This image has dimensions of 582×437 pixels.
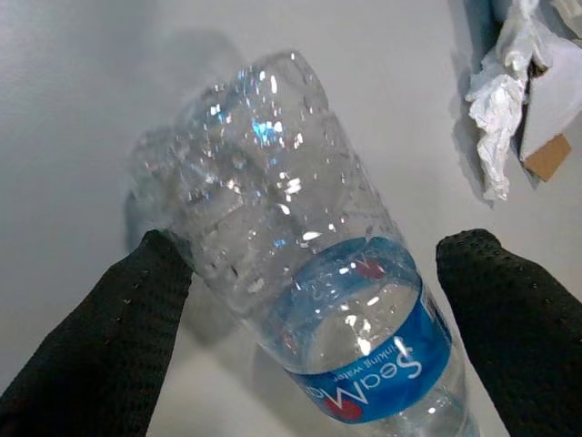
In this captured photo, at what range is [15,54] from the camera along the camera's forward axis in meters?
0.082

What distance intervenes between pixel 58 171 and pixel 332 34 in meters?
0.108

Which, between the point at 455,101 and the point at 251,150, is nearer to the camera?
the point at 251,150

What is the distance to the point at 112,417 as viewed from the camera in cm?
6.1

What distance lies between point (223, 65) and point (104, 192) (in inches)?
2.06

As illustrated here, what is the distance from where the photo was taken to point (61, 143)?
0.087 meters

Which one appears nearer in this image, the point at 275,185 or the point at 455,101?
the point at 275,185

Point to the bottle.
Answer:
(300, 273)

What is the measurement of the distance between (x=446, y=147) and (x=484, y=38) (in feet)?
0.292

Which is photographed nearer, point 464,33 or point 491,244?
point 491,244

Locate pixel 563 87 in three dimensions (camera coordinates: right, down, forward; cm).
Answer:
(17.5, -8.1, 24.0)

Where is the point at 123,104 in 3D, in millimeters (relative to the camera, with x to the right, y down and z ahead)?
(-44, -28, 95)

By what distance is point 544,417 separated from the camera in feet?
0.204

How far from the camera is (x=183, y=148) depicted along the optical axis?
85 mm

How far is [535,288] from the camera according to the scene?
0.222 feet

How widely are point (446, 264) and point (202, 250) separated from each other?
0.061 m

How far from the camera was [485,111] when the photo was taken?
19.3 centimetres

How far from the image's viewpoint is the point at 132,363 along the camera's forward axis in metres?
0.066
